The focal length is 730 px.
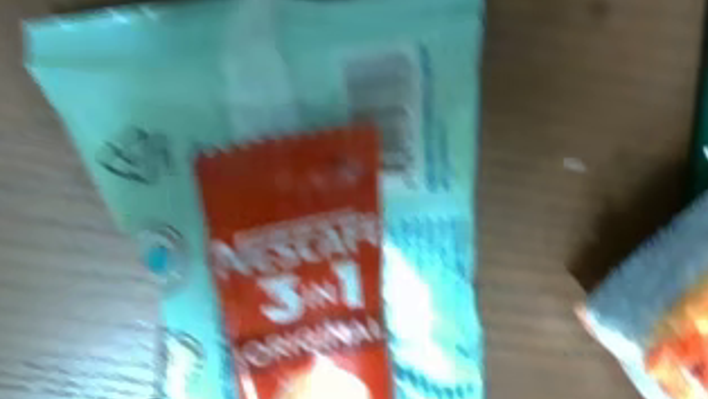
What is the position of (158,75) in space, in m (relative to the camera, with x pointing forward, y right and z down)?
(0.128, -0.034, -0.022)

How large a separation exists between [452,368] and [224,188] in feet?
0.20

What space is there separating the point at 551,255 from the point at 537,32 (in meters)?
0.05

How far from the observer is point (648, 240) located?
17.4cm

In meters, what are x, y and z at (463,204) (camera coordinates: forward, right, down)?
(0.145, 0.022, 0.001)

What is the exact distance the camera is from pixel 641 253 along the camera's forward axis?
6.31 inches

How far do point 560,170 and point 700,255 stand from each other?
1.37 inches

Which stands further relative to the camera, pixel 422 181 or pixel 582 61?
pixel 582 61

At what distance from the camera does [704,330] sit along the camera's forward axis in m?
0.14

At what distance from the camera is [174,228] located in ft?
0.42

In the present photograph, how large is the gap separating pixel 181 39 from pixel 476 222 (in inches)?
2.98

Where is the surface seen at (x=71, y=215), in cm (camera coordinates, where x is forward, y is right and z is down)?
(14.9, -5.8, 0.3)

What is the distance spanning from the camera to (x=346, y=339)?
0.437ft

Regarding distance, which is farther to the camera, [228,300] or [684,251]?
[684,251]

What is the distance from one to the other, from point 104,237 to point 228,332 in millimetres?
39

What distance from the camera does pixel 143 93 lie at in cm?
12.7

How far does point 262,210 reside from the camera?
0.13 m

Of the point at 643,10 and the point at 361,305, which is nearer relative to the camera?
the point at 361,305

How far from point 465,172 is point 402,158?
1.4 centimetres

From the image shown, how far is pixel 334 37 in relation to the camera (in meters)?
0.14

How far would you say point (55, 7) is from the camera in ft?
0.47
